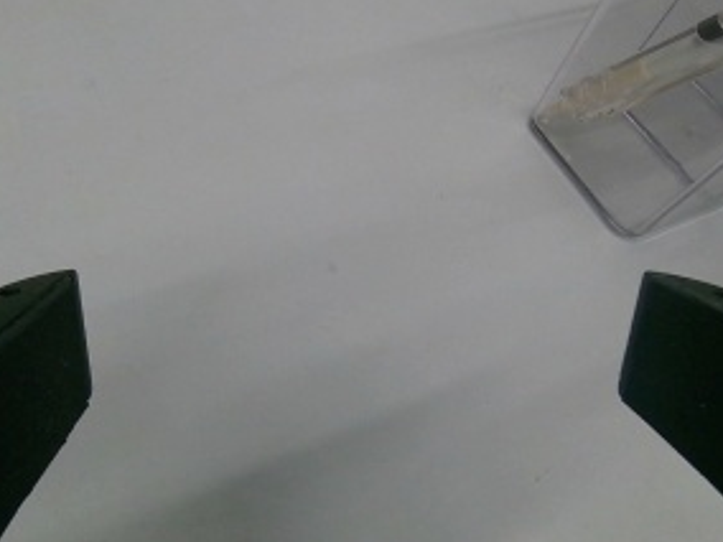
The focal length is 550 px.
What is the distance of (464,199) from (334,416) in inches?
3.42

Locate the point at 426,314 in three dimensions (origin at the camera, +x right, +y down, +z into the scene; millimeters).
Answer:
(19, 13, 164)

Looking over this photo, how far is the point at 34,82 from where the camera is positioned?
17.8 cm

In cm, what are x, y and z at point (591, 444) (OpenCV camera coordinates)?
(6.2, 4.7, 15.4)

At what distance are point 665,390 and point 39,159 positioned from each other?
0.570 ft

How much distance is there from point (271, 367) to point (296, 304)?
0.067ft

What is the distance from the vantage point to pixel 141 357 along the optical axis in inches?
5.52

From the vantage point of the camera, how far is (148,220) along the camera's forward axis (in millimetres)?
161

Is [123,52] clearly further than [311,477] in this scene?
Yes

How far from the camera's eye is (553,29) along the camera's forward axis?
247 millimetres

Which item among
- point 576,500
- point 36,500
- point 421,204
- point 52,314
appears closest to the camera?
point 52,314

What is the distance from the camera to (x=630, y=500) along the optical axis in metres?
0.148

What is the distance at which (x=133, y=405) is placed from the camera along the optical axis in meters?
0.134

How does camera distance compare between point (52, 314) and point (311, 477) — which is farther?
point (311, 477)

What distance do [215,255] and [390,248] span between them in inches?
2.11

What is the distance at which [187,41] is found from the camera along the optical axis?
0.202 metres

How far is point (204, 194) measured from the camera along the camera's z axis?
0.555 ft

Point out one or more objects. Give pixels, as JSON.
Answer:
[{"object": "pen", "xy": [673, 57]}]
